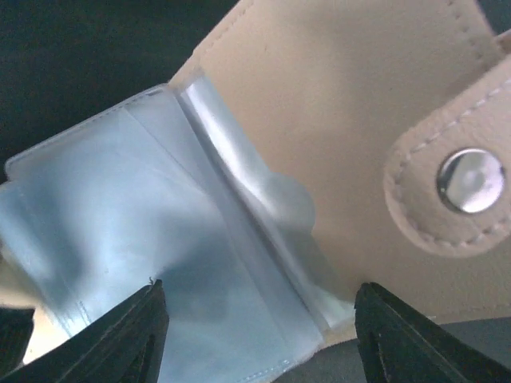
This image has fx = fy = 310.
To reach the sleeves at pixel (144, 215), the hand has to go left.
The along-axis distance from the fingertips to the sleeves at pixel (144, 215) works out to 8mm.
In the gripper frame, the sleeves at pixel (144, 215)'s up/down displacement from the approach line is 25mm up.
